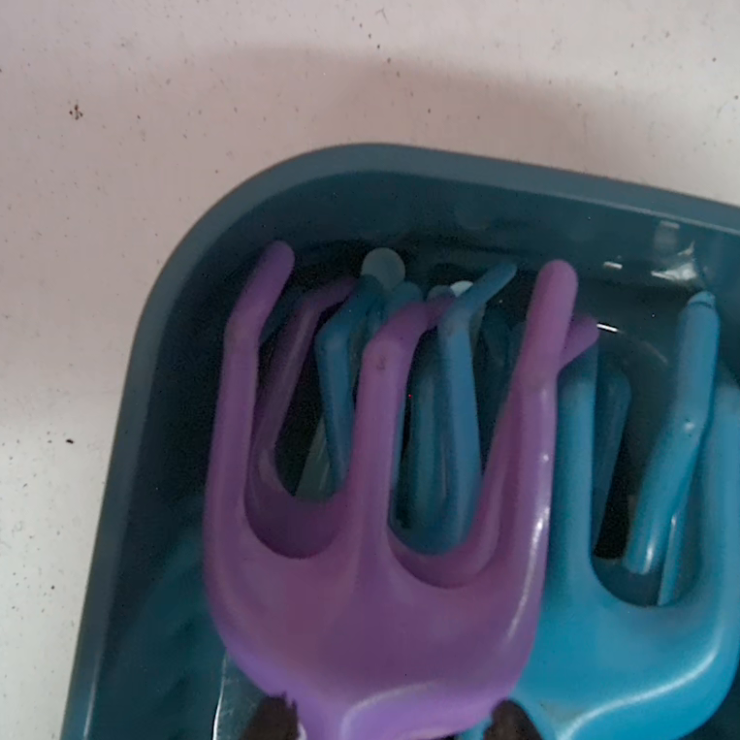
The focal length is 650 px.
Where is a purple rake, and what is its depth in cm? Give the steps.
Pixel: (376, 603)
Edges: (203, 531), (545, 573)
Size in the image = √((545 − 203)² + (573 − 531)²) = 345 px
Physical size ≈ 7.0 cm
Depth = focal length × physical size / size in the image = 650 × 7.0 / 345 = 13.2 cm
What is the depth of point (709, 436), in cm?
13.8
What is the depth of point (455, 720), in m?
0.130
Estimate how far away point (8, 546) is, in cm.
19.4
